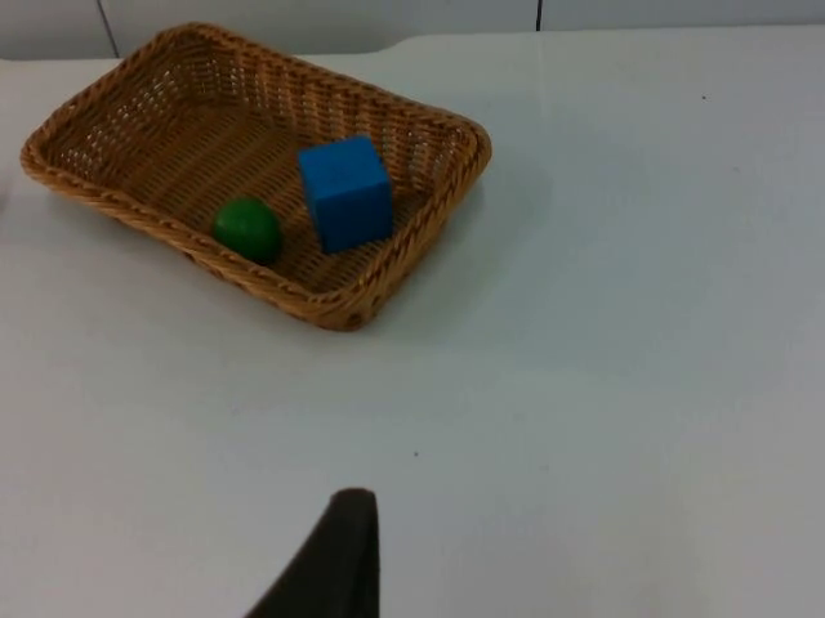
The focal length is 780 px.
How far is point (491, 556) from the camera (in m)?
0.411
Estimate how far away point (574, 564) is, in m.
0.407
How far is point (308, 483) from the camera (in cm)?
44.3
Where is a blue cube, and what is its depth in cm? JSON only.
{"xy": [346, 193], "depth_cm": 49.6}
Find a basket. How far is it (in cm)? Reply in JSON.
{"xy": [340, 305], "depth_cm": 44.1}
